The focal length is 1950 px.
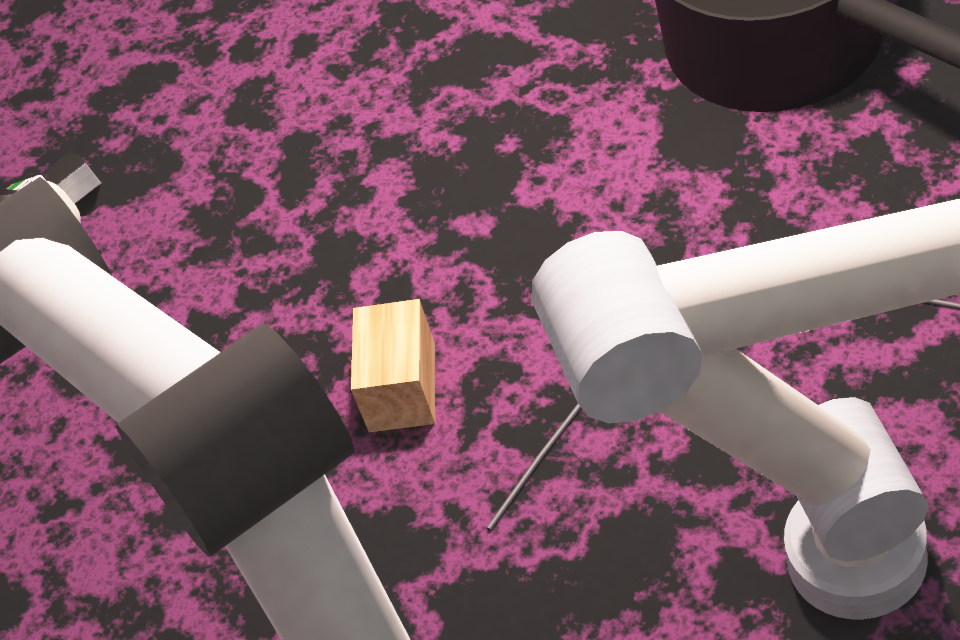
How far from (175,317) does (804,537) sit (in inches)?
19.84

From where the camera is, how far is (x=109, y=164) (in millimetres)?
1533

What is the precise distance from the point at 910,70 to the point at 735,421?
52.4 cm

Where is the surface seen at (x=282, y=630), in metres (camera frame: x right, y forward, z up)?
(-0.085, 0.841, -0.134)

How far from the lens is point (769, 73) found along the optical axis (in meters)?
1.399

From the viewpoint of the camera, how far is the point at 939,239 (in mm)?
999

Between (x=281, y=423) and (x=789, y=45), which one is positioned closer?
(x=281, y=423)

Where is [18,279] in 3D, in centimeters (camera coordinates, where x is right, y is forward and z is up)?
(-21.3, 90.0, 1.9)

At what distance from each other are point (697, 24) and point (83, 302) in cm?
65.2

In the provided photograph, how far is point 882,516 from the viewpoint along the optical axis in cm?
109.1

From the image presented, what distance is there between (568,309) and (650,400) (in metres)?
0.061

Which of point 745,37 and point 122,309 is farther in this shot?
point 745,37

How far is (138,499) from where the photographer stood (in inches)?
52.18

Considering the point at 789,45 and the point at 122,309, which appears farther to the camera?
the point at 789,45

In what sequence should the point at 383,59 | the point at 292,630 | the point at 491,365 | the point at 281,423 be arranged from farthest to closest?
the point at 383,59 → the point at 491,365 → the point at 292,630 → the point at 281,423

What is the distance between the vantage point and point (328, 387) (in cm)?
135.3

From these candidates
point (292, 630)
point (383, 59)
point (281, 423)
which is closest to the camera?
point (281, 423)

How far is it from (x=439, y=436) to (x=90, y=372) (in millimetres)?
499

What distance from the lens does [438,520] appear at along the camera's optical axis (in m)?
1.268

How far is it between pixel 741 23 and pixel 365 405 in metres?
0.375

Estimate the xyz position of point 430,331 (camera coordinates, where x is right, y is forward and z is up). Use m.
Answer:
(-0.034, 1.347, -0.008)

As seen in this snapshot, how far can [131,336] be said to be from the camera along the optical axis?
823 mm

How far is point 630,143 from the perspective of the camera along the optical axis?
1439 millimetres
